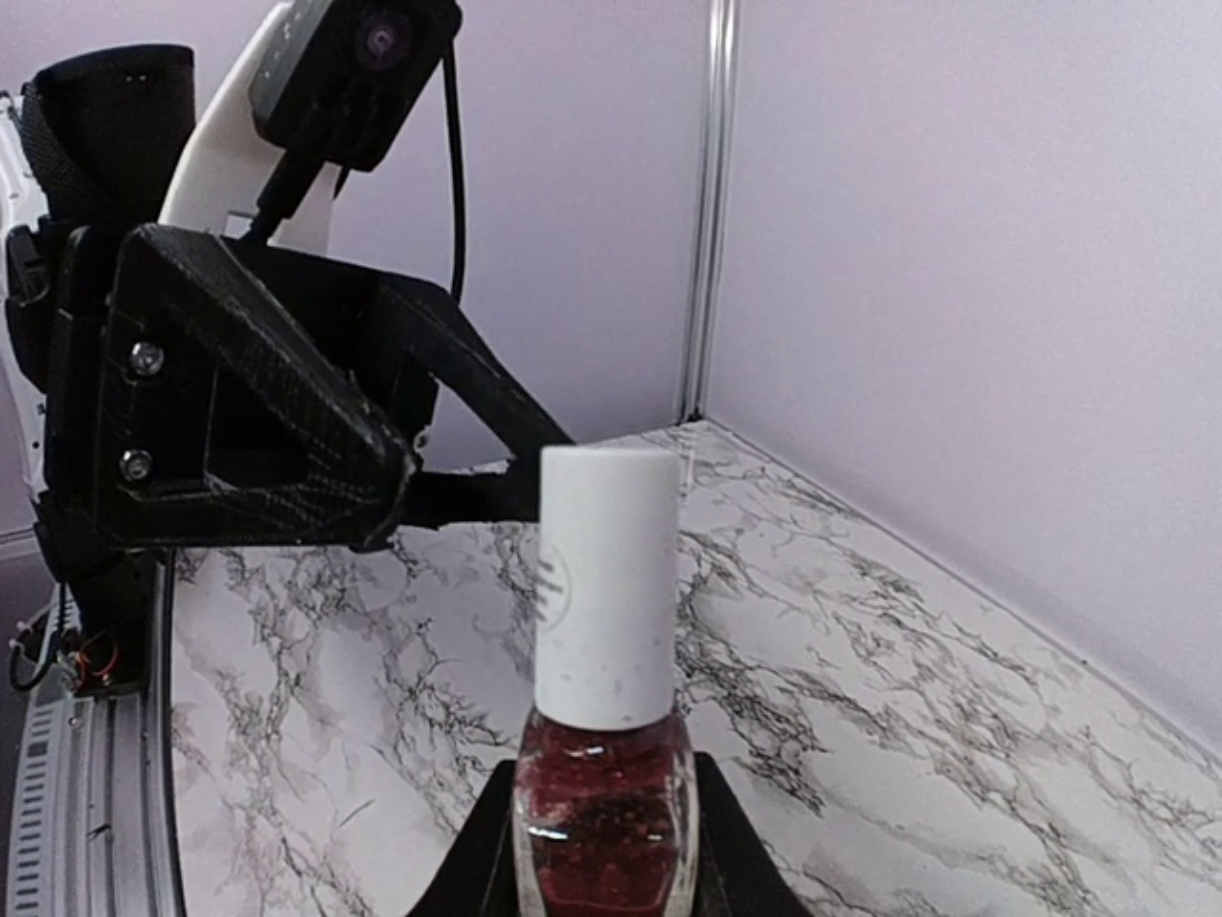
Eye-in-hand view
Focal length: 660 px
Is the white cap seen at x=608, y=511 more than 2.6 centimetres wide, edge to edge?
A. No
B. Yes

A

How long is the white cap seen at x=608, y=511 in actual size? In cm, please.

2.9 centimetres

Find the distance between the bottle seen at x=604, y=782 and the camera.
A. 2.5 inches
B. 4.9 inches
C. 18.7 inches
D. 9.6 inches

A

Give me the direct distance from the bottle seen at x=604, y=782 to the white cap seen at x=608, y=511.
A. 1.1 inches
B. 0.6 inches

A

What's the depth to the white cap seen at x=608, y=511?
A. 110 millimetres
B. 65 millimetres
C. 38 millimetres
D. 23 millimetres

B

